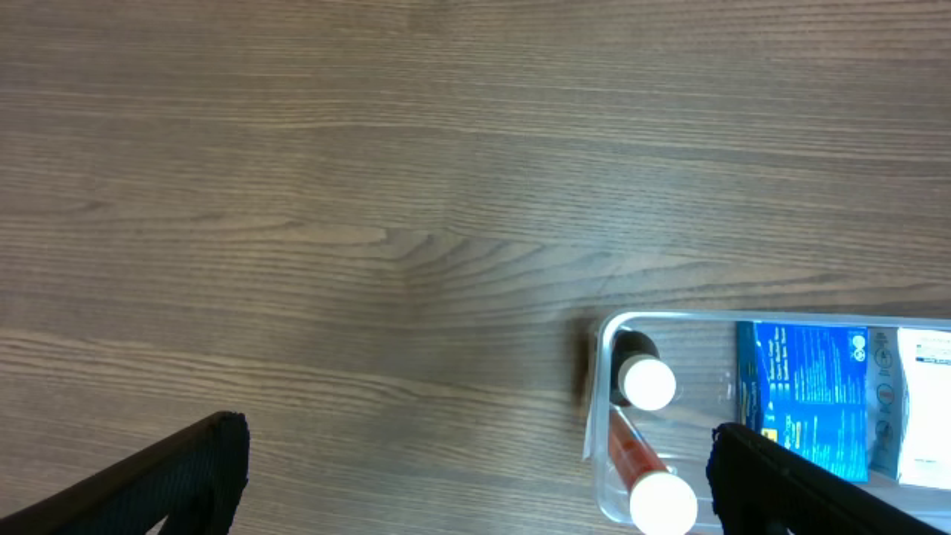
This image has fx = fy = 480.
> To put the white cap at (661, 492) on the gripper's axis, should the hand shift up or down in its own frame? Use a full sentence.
In the gripper frame, pointing straight at the white cap at (661, 492) requires the gripper to move down.
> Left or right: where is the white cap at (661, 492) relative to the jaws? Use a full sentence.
Measured against the claw, the white cap at (661, 492) lies right.
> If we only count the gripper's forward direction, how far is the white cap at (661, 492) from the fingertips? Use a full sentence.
The forward distance from the fingertips along the gripper's pointing direction to the white cap at (661, 492) is 4.1 inches.
